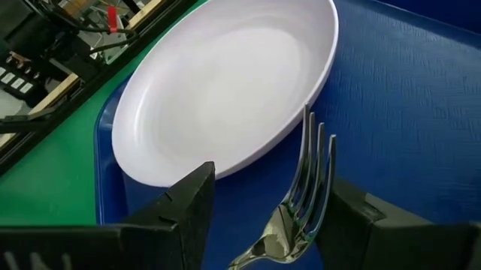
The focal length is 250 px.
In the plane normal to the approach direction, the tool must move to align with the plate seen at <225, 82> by 26 millimeters to the left and 14 millimeters up.
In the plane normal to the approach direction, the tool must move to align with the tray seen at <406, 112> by 99 millimeters to the right and 12 millimeters up.
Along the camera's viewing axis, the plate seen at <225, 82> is 260 millimeters out.
